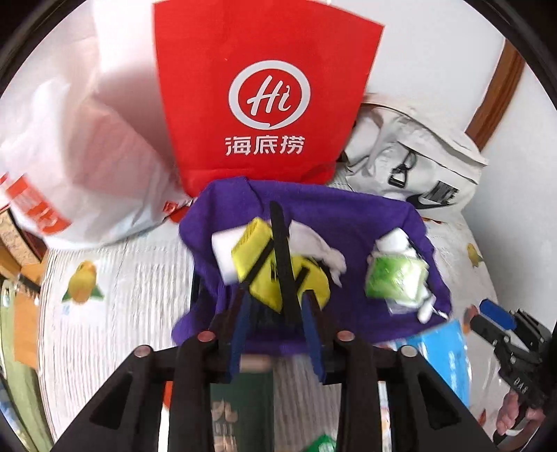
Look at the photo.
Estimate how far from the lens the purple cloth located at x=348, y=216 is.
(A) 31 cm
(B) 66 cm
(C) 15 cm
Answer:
(A) 31 cm
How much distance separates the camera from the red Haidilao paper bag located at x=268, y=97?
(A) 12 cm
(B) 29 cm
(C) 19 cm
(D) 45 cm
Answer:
(C) 19 cm
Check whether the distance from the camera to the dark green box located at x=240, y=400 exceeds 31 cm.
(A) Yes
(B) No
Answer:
(B) No
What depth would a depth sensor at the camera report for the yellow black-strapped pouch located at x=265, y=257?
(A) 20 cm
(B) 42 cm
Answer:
(A) 20 cm
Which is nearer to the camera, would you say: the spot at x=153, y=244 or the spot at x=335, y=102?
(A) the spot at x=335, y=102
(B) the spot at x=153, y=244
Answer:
(A) the spot at x=335, y=102
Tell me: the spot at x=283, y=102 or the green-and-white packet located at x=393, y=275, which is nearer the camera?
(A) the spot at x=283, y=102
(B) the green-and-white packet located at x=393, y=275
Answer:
(A) the spot at x=283, y=102
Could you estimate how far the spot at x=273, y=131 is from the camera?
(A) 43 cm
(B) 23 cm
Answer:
(B) 23 cm
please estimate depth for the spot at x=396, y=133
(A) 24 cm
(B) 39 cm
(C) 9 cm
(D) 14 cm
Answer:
(A) 24 cm
